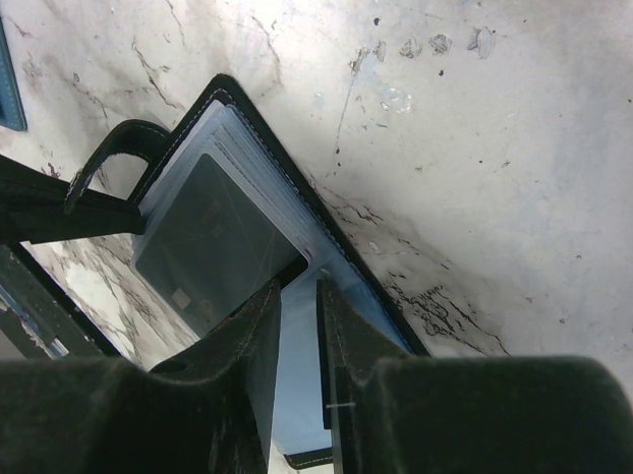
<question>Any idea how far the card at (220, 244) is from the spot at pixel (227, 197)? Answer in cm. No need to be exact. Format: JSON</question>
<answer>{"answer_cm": 2}</answer>
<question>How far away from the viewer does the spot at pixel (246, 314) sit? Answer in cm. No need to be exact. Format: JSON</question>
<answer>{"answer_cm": 11}</answer>
